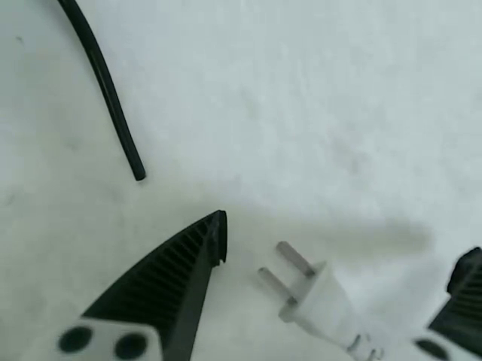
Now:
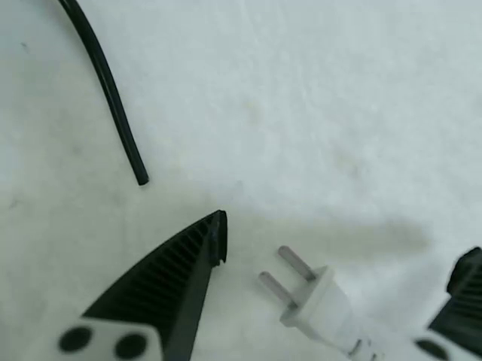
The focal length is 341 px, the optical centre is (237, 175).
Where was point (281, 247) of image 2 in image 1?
[280, 243]
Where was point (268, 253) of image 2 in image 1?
[267, 248]
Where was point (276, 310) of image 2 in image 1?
[275, 306]
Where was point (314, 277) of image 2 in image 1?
[313, 273]
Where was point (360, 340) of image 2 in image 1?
[359, 335]
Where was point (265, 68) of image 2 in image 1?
[263, 61]
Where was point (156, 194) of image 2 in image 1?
[153, 190]
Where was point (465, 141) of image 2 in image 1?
[465, 135]
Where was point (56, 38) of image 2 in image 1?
[52, 32]
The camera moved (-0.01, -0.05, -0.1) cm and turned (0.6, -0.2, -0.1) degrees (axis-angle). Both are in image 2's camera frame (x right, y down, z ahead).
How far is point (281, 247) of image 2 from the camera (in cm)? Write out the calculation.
Same point in image 1: (280, 243)
Lens distortion: small
Without the rotation = (280, 243) rotated by (-0.6, 0.2, 0.1) degrees = (281, 247)
Parallax in x = 281 - 281 = 0 px, too small to triangulate
Depth by eye ~ 12.7 cm
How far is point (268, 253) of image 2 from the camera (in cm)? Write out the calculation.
Same point in image 1: (267, 248)
Lens distortion: small
Without the rotation = (267, 248) rotated by (-0.6, 0.2, 0.1) degrees = (268, 252)
Parallax in y = 252 - 253 = -1 px, too small to triangulate
Depth by eye ~ 12.9 cm
